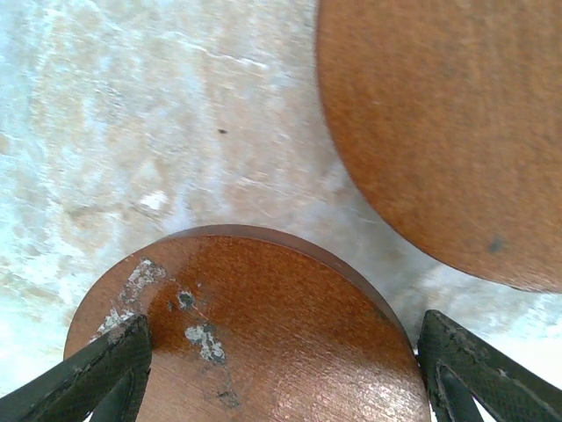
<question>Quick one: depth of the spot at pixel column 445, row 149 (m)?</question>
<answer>about 0.07m</answer>
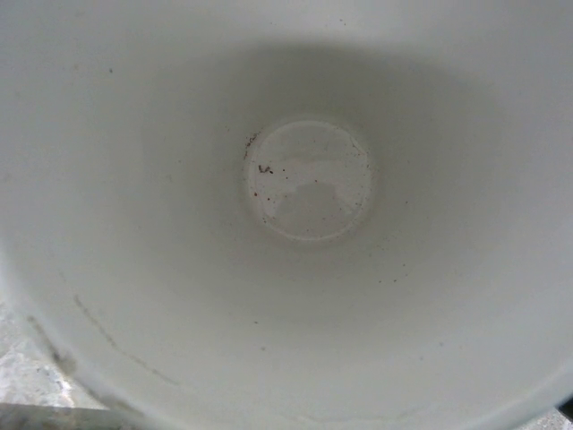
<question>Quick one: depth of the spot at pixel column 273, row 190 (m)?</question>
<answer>about 0.14m</answer>
